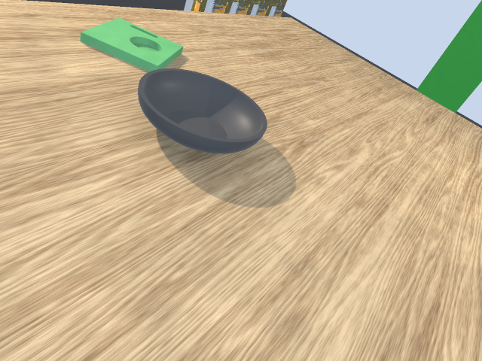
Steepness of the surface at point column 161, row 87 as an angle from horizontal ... 53 degrees
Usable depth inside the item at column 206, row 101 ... 1.4 inches
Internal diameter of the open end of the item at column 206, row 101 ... 5.5 inches
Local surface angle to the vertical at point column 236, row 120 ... 54 degrees
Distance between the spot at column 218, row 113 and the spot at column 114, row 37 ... 7.8 inches
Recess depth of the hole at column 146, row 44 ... 0.4 inches
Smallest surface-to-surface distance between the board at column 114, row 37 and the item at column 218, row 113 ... 2.4 inches
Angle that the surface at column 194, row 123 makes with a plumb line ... 90 degrees
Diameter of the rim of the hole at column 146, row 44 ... 1.9 inches
